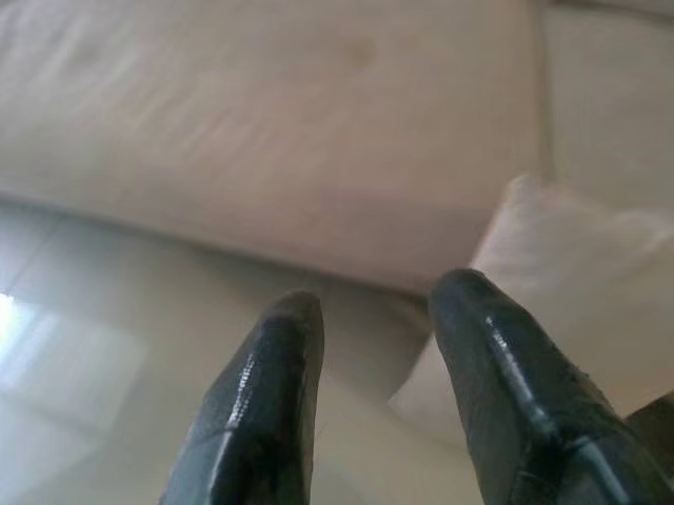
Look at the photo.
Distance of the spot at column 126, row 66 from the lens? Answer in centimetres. About 51.8 centimetres from the camera.
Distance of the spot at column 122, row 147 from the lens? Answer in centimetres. About 49.3 centimetres from the camera.
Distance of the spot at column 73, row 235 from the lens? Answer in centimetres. About 87.1 centimetres from the camera.
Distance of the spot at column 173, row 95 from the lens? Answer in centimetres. About 50.9 centimetres from the camera.
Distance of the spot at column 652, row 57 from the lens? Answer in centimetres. About 82.1 centimetres from the camera.
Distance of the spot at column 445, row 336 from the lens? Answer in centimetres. About 9.2 centimetres from the camera.
